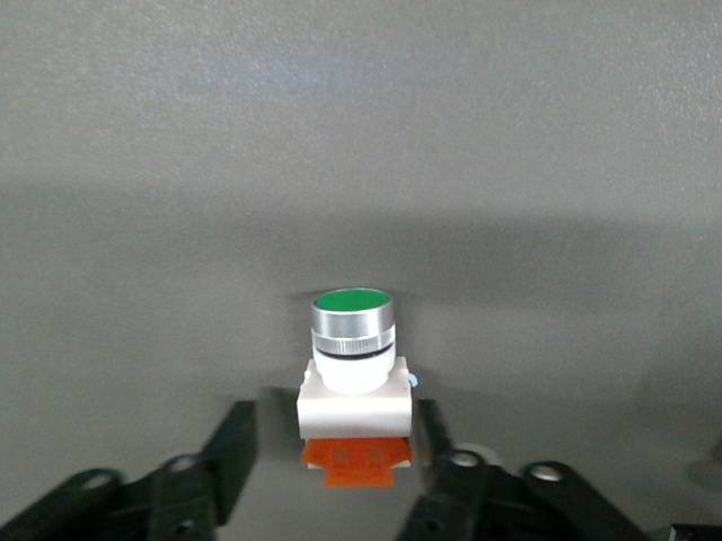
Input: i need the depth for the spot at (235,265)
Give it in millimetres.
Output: 157
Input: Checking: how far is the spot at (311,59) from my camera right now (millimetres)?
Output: 137
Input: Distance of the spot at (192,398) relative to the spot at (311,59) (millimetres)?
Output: 133
